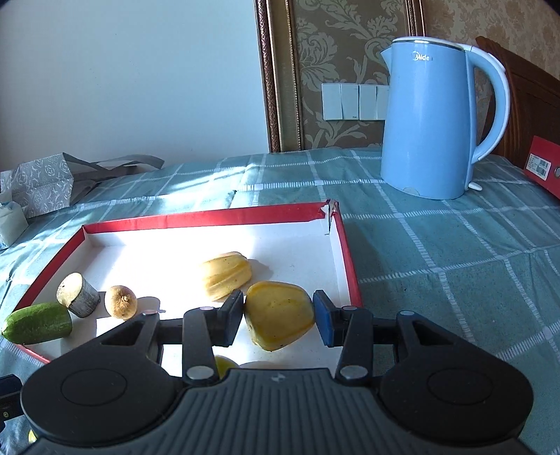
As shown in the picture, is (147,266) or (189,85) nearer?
(147,266)

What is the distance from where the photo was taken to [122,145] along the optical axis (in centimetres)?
64.3

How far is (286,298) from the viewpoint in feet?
0.406

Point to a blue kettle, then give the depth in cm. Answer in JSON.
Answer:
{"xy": [431, 123], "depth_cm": 29.0}

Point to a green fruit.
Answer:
(37,323)

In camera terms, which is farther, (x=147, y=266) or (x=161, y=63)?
(x=161, y=63)

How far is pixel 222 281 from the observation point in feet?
0.651

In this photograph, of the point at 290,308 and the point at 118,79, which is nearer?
the point at 290,308

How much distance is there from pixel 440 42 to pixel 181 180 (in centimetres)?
48.5

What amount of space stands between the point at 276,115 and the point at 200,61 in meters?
0.246

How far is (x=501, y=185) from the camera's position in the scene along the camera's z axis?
354 mm

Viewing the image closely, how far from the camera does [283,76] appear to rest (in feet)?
1.678

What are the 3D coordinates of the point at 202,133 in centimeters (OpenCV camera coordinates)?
(-19.5, -25.8, 62.7)

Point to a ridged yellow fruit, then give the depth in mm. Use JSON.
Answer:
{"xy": [228, 275], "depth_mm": 201}

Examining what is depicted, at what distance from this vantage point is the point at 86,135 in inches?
24.53

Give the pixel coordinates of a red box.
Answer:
(543, 172)

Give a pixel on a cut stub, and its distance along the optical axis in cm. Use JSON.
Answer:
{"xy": [77, 295], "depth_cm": 17.5}

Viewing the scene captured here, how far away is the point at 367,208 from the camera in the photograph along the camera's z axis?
12.53 inches

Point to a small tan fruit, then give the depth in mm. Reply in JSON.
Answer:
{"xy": [121, 302], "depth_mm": 180}

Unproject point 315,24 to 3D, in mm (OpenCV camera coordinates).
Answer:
(86, -471, 450)

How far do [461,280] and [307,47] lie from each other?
55.2cm

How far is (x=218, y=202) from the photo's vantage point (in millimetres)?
366

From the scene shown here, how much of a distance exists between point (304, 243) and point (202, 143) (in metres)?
0.507
